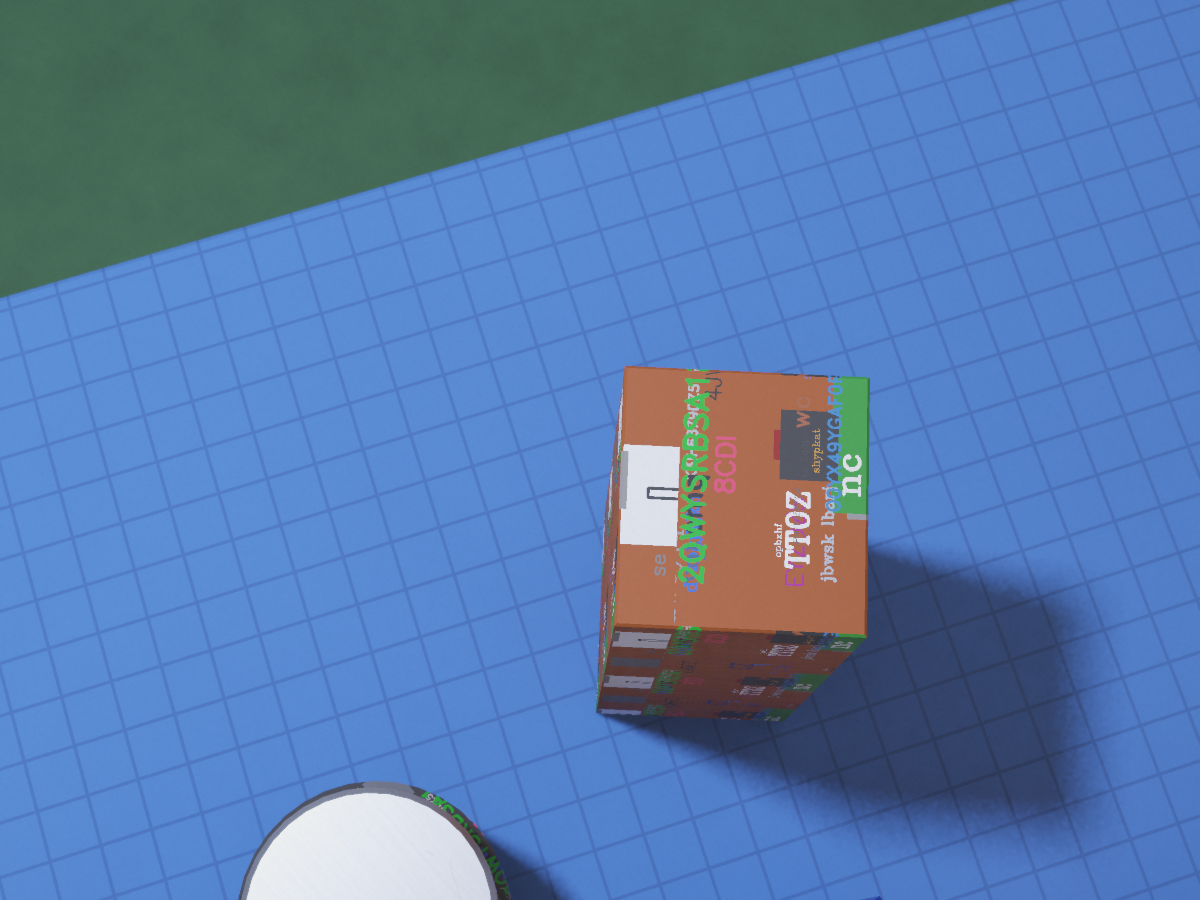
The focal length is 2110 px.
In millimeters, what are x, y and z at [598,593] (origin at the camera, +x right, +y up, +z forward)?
(-1, -53, 782)

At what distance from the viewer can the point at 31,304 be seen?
0.80m

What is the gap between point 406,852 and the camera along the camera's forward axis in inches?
26.13

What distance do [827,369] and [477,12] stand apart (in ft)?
3.32

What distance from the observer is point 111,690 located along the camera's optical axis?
0.77 metres

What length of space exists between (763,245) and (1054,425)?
0.13 meters

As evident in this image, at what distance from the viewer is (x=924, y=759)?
2.529 ft

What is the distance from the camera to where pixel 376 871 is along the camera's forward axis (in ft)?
2.17

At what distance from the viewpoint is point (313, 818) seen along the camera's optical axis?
2.183 feet

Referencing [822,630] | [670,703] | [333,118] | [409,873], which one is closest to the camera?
[822,630]

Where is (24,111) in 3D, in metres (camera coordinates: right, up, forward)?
(-0.468, 0.275, 1.712)

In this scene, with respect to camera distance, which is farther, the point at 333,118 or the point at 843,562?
the point at 333,118

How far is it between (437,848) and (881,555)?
21.8cm

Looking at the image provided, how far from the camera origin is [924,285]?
814 mm

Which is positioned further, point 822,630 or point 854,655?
point 854,655

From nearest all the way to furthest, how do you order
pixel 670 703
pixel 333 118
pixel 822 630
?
pixel 822 630
pixel 670 703
pixel 333 118

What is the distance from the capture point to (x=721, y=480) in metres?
0.58

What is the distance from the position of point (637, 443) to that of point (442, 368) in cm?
23.1

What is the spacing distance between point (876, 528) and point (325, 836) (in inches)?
9.71

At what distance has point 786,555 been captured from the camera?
577mm

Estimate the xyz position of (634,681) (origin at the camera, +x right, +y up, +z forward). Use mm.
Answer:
(11, -75, 681)

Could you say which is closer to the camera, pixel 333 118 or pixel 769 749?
pixel 769 749

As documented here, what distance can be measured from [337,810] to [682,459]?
175mm
